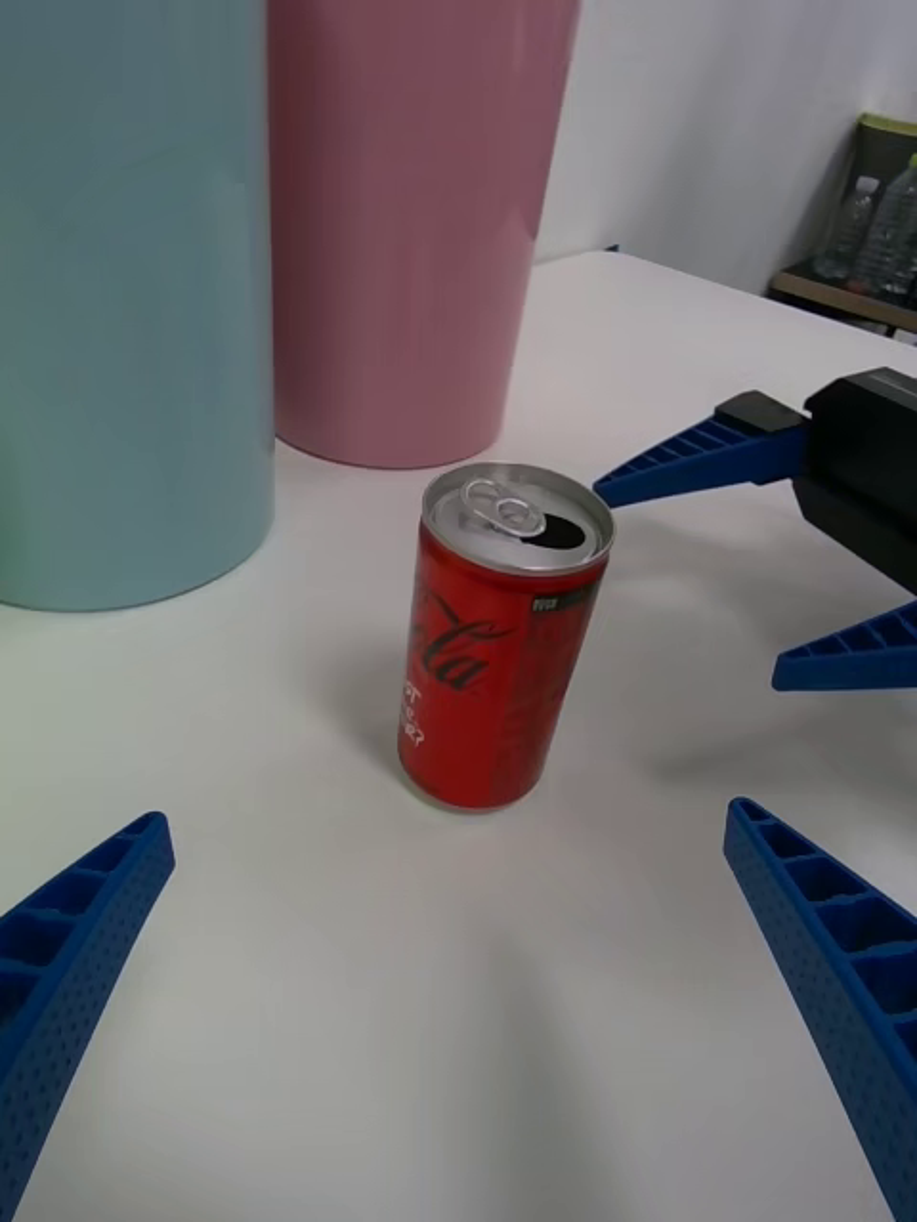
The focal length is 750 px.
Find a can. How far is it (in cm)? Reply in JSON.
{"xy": [507, 583], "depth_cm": 18.6}
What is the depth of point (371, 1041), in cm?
19.4
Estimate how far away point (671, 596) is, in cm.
35.7
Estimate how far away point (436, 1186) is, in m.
0.171
